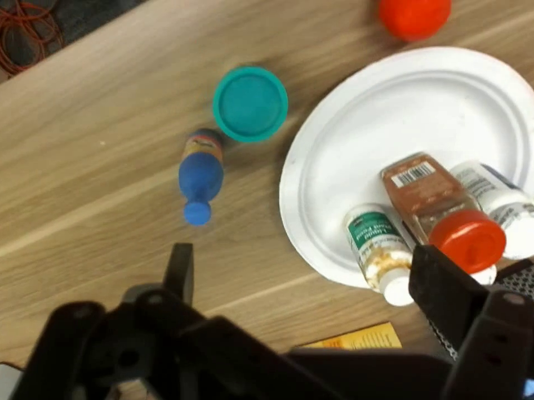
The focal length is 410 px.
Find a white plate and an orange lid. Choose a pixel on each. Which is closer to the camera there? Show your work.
White plate: at (440, 101), depth ≈ 32.6 cm
Orange lid: at (468, 236), depth ≈ 26.1 cm
Depths: 26.1 < 32.6
Closer to the camera: orange lid
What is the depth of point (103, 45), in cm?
30.9
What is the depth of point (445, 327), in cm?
13.4
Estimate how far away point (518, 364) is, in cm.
8.4
